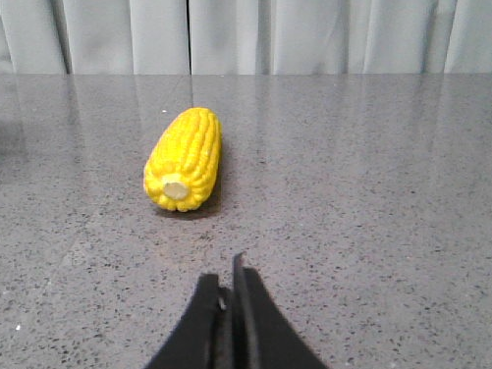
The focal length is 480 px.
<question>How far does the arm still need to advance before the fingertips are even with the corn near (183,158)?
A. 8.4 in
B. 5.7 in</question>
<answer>A</answer>
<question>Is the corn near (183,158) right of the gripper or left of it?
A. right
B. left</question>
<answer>B</answer>
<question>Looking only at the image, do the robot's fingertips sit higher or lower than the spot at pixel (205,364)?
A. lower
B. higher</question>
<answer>B</answer>
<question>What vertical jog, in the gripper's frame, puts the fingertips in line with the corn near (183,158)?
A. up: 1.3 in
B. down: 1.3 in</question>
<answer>B</answer>
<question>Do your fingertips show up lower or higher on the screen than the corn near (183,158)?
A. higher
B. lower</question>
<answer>B</answer>
